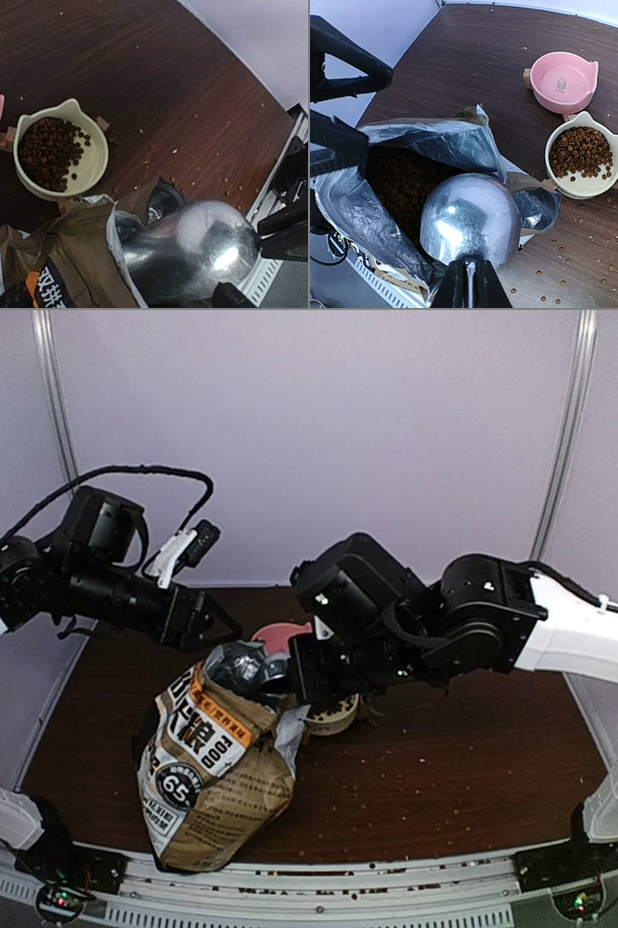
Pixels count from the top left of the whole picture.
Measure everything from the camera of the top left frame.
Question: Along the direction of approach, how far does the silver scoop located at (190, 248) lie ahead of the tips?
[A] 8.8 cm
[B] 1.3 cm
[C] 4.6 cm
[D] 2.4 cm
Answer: C

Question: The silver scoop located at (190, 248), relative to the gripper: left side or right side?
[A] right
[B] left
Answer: A

